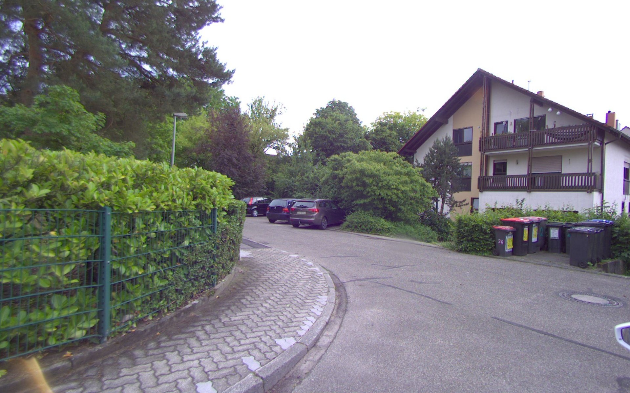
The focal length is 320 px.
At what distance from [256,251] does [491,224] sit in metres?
7.03

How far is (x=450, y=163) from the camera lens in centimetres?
2172

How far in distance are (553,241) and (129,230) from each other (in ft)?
37.7

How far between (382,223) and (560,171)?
497 inches

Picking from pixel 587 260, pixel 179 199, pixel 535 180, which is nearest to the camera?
pixel 179 199

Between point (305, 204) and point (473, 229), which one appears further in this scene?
point (305, 204)

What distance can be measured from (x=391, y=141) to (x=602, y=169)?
75.7 ft

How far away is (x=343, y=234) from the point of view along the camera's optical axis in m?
13.0

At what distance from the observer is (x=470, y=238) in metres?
10.2

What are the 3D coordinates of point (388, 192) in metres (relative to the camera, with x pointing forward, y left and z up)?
(16.16, -3.58, 0.31)

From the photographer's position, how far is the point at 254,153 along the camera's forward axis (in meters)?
34.2

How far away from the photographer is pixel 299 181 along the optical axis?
1025 inches

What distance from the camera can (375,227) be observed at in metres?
16.2

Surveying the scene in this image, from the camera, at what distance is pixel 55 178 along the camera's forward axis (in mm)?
2662

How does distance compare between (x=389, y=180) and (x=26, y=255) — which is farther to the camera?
(x=389, y=180)

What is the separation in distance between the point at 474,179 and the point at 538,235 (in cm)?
1652

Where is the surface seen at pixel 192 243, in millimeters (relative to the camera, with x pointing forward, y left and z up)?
(4021, 1553, -539)

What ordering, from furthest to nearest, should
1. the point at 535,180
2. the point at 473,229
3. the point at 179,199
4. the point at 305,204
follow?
the point at 535,180
the point at 305,204
the point at 473,229
the point at 179,199

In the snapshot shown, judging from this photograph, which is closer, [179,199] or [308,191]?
[179,199]

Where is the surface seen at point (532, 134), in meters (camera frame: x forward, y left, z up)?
(21.15, -14.07, 4.08)

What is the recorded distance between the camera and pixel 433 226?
2127 centimetres

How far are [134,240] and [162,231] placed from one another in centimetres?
44

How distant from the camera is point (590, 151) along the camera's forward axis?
19.9 m
